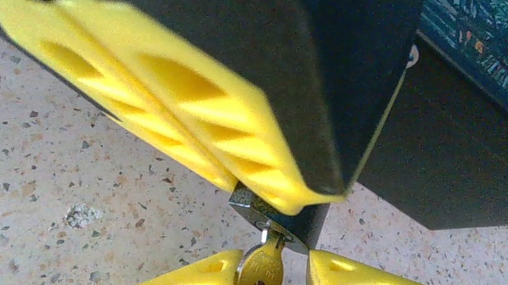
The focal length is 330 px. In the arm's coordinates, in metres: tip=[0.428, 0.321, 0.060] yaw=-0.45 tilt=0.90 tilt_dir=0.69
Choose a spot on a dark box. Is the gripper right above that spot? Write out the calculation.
Dark box: pixel (482, 30)
Where the gripper would land: (275, 266)
Offset right in the picture ≈ 0.052 m
Offset up in the picture ≈ 0.070 m
Picture right, in the arm's axes = (cos(yaw), sin(yaw)) = (cos(-0.45), sin(-0.45)) = (0.900, -0.435)
Picture up, in the arm's axes = (-sin(yaw), cos(yaw)) = (0.435, 0.900)
Move = offset right · picture right + offset up · picture up = 0.052 · (0.900, -0.435) + 0.070 · (0.435, 0.900) = (0.077, 0.040) m
New position = tip + move = (0.428, 0.321) + (0.077, 0.040) = (0.505, 0.361) m
Distance to move = √(0.077² + 0.040²) = 0.087 m
Lined up (within 0.02 m)? 0.087 ≥ 0.02, so no
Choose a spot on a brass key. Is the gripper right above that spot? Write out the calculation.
Brass key: pixel (259, 275)
Where the gripper would land: (275, 266)
Offset right in the picture ≈ -0.009 m
Offset up in the picture ≈ -0.001 m
Picture right, in the arm's axes = (cos(yaw), sin(yaw)) = (cos(-0.45), sin(-0.45)) = (0.900, -0.435)
Picture up, in the arm's axes = (-sin(yaw), cos(yaw)) = (0.435, 0.900)
Move = offset right · picture right + offset up · picture up = -0.009 · (0.900, -0.435) + (-0.001) · (0.435, 0.900) = (-0.009, 0.003) m
New position = tip + move = (0.428, 0.321) + (-0.009, 0.003) = (0.419, 0.324) m
Distance to move = √((-0.009)² + 0.003²) = 0.009 m
Lined up (within 0.02 m)? 0.009 < 0.02, so yes
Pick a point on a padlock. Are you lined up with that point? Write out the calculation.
Padlock: pixel (282, 224)
Where the gripper would land: (275, 266)
Offset right in the picture ≈ -0.006 m (measured parallel to the ground, though from here the point appears right of the landing spot)
Offset up in the picture ≈ 0.010 m
Picture right, in the arm's axes = (cos(yaw), sin(yaw)) = (cos(-0.45), sin(-0.45)) = (0.900, -0.435)
Picture up, in the arm's axes = (-sin(yaw), cos(yaw)) = (0.435, 0.900)
Move = offset right · picture right + offset up · picture up = -0.006 · (0.900, -0.435) + 0.010 · (0.435, 0.900) = (-0.001, 0.012) m
New position = tip + move = (0.428, 0.321) + (-0.001, 0.012) = (0.427, 0.333) m
Distance to move = √((-0.001)² + 0.012²) = 0.012 m
Lined up (within 0.02 m)? 0.012 < 0.02, so yes
